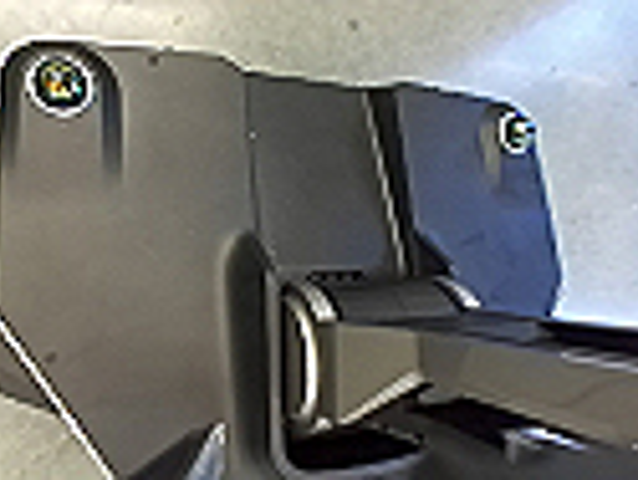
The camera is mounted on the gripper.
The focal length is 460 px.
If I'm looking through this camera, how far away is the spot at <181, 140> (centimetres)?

The depth is 43 centimetres.

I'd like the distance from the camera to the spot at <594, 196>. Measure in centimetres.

About 115 centimetres.

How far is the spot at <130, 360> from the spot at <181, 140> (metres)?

Best guess: 0.21 metres.

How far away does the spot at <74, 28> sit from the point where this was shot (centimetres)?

Close to 67 centimetres.

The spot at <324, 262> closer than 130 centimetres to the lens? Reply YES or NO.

YES

